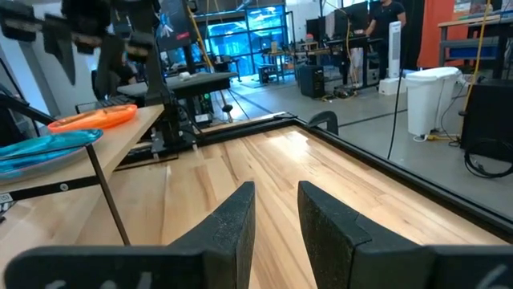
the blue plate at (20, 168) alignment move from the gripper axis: left by 9.9 inches, down by 2.3 inches
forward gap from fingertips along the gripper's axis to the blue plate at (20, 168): 5.7 inches
